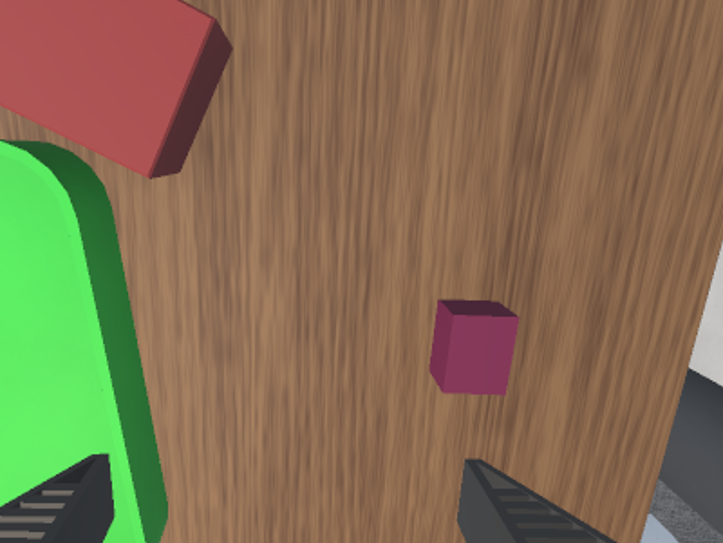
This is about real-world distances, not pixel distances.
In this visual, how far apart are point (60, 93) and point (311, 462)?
16.9 cm

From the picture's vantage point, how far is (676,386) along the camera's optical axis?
217 millimetres

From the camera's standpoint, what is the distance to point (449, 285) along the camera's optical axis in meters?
0.191

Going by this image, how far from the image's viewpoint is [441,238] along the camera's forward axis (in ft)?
0.608

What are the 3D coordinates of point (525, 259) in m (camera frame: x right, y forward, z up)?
(0.062, 0.192, 0.004)

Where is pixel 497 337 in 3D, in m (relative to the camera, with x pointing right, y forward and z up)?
(0.048, 0.178, -0.024)

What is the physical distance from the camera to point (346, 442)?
20.2cm

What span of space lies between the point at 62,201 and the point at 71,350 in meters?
0.070

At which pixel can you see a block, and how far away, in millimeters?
[18,13], 111 millimeters

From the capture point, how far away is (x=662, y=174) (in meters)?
0.192

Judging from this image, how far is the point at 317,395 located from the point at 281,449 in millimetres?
31

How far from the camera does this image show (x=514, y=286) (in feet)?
0.639

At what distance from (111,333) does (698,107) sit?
224 millimetres

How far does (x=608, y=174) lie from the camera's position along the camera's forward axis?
18.9cm

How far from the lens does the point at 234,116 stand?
0.532 ft
